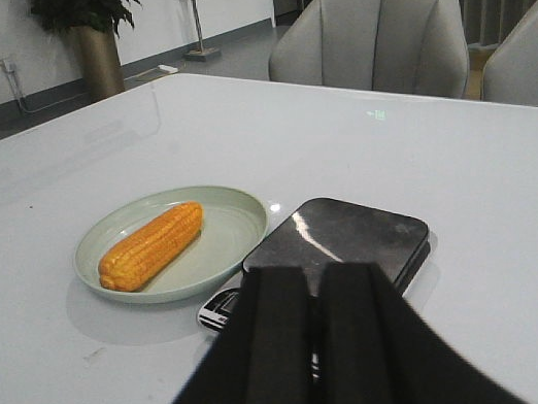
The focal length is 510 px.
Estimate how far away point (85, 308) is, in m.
0.476
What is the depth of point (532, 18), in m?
1.035
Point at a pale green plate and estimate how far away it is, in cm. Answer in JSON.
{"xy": [235, 223], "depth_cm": 57.0}
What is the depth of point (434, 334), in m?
0.086
